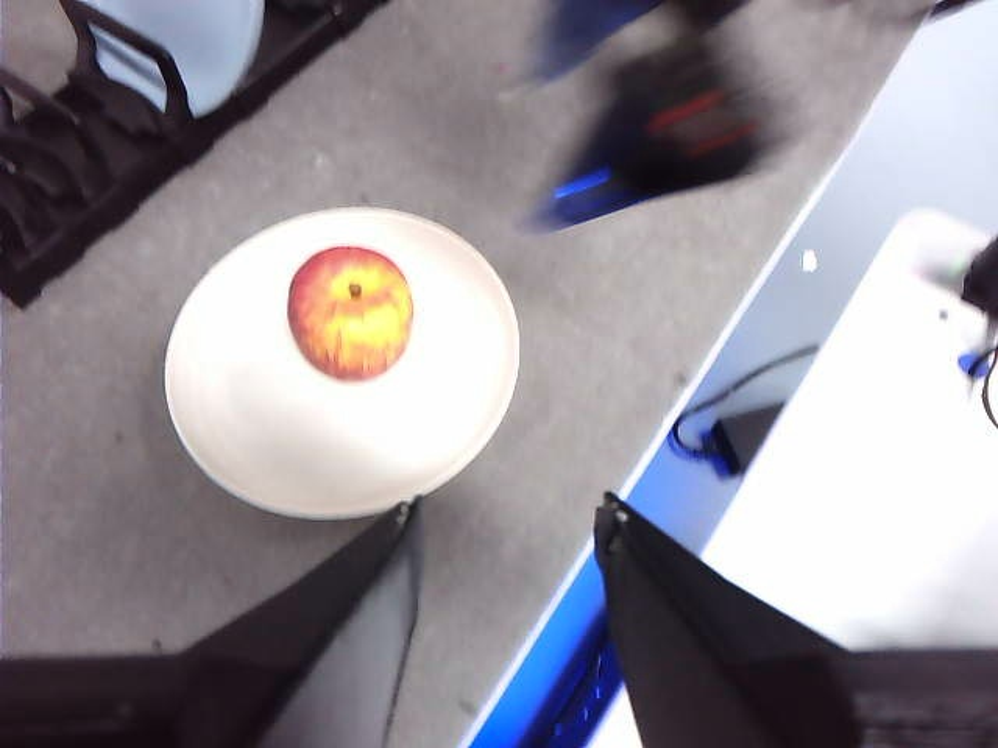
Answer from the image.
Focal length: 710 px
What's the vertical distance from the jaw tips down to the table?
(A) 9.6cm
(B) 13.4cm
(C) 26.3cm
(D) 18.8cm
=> C
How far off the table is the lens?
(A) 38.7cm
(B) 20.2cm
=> A
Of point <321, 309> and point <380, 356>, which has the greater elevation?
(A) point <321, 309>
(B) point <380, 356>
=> A
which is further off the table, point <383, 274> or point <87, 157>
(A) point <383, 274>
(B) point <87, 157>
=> A
